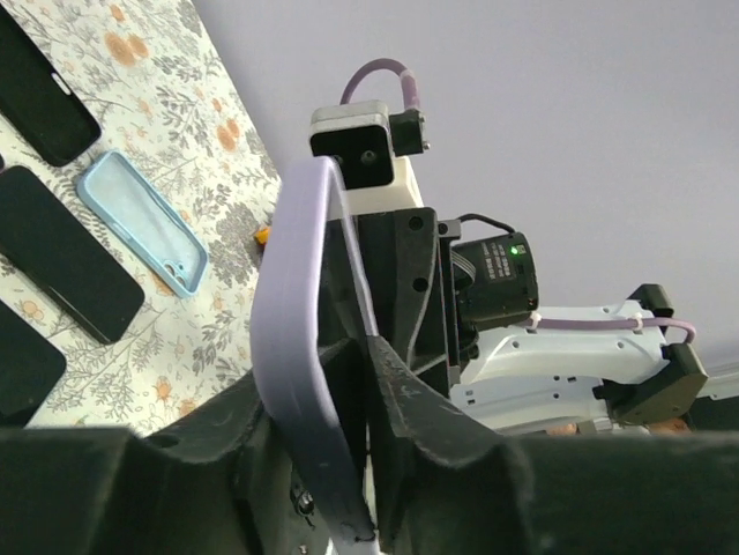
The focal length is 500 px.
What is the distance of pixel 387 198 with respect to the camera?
279 mm

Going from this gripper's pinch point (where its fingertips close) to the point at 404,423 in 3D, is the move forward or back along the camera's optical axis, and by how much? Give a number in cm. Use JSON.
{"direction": "back", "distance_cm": 6.7}

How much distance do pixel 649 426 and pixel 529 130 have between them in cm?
43.8

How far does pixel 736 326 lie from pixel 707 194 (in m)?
0.221

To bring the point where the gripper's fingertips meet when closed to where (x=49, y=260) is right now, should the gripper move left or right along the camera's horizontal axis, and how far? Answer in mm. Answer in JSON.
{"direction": "left", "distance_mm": 231}

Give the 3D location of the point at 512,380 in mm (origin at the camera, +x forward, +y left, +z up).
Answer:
(518, -146, -106)

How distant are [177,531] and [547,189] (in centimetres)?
80.0

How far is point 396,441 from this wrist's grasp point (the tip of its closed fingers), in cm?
7.5

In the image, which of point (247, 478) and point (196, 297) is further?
point (196, 297)

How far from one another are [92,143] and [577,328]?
1.533 ft

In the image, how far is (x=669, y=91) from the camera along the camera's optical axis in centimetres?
69.5

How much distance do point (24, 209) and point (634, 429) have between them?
56.9 cm

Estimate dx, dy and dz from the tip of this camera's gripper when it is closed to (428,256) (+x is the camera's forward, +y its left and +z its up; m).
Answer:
(0.094, -0.040, 0.031)

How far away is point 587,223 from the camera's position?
0.783 metres

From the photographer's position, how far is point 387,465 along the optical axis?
0.304 ft

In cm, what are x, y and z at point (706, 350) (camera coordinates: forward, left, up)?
(81.9, -53.7, -11.7)

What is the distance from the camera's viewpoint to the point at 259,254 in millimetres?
666

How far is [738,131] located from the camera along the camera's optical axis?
0.696 metres

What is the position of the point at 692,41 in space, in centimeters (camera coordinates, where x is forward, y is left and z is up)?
(66.7, -41.7, 30.6)

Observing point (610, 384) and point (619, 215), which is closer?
point (610, 384)

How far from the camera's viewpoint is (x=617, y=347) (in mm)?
424

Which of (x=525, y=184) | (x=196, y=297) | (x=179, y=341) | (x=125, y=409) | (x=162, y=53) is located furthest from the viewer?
(x=525, y=184)

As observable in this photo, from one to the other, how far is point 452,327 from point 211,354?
1.047ft

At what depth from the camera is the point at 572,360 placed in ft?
1.389

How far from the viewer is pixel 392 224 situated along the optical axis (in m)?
0.257

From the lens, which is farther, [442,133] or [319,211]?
[442,133]

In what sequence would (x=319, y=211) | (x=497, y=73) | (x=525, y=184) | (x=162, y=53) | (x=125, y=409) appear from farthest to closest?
(x=525, y=184) > (x=497, y=73) > (x=162, y=53) > (x=125, y=409) > (x=319, y=211)
